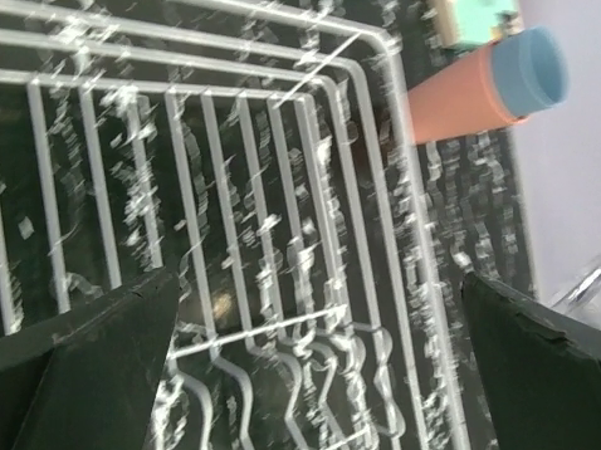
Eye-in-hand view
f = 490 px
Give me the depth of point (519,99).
44.1 cm.
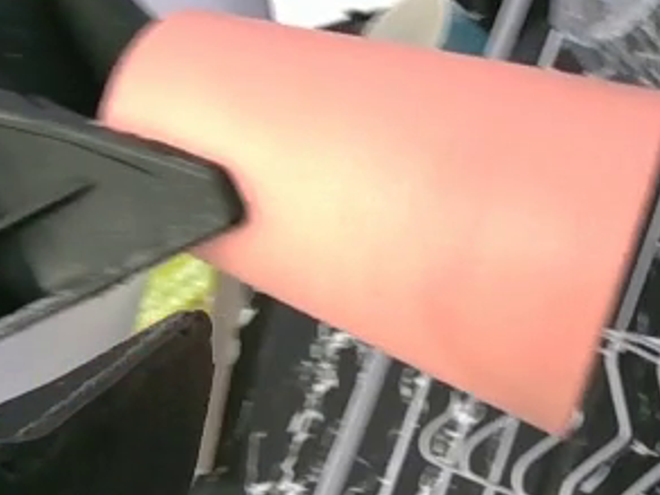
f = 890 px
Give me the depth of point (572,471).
45.9 cm.
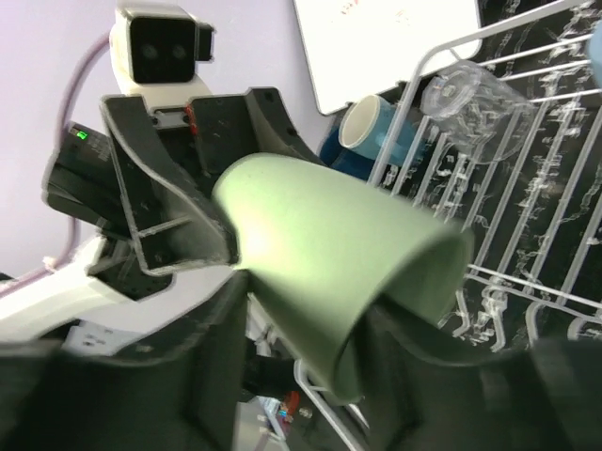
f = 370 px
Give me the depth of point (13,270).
69.3 cm.
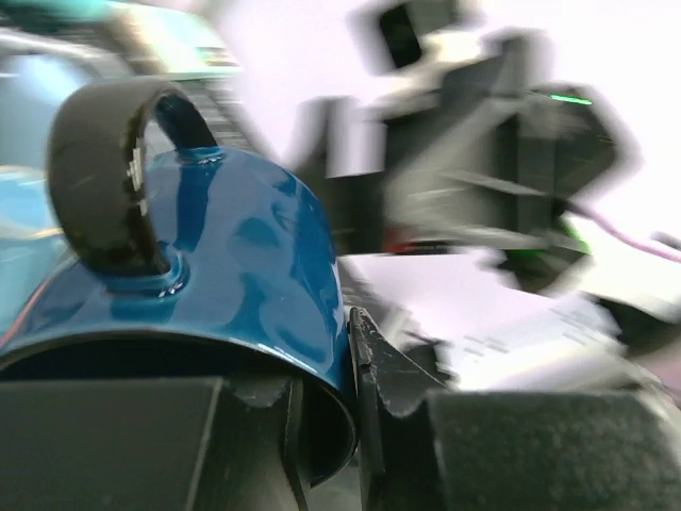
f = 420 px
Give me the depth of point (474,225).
16.7 cm.
